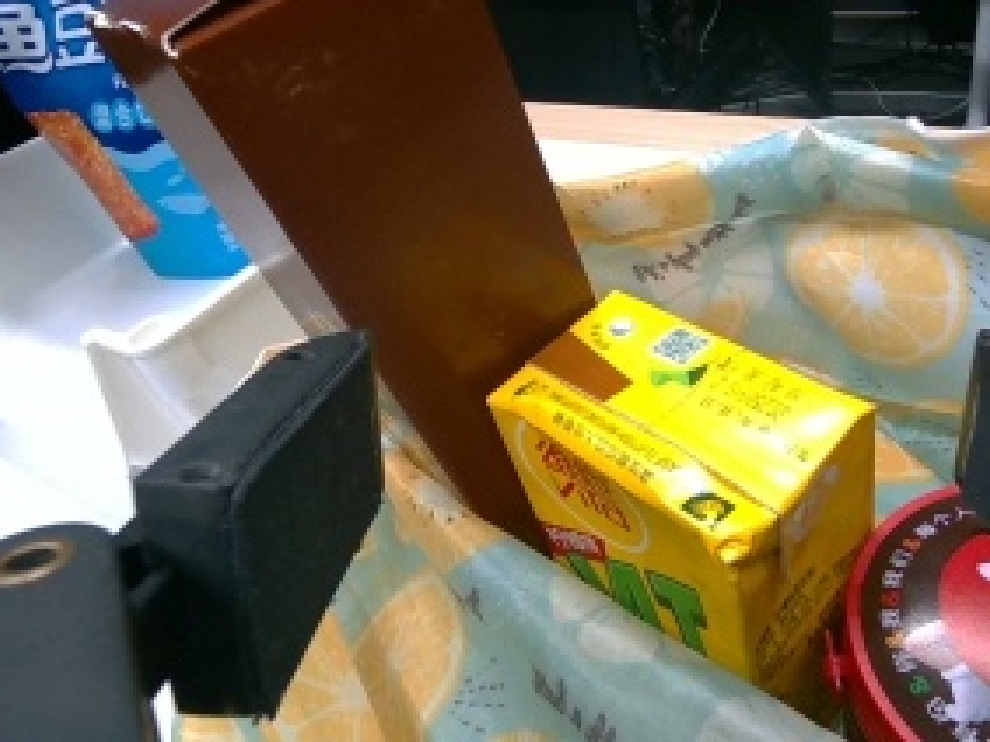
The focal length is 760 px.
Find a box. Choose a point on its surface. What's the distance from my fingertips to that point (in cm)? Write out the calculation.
Where the fingertips would meet: at (660, 365), depth: about 11.2 cm
Box: at (690, 453), depth: about 12.8 cm
Ahead = object depth - fingertip depth = 12.8 - 11.2 = 1.6 cm
Right of the fingertips: about 0.6 cm
Down from the fingertips: about 1.6 cm
Straight-line distance = sqrt(ahead^2 + right^2 + down^2) = sqrt(1.6^2 + 0.6^2 + 1.6^2) = 2.3 cm
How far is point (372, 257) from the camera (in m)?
0.13
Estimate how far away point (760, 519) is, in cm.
11.8
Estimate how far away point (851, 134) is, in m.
0.22
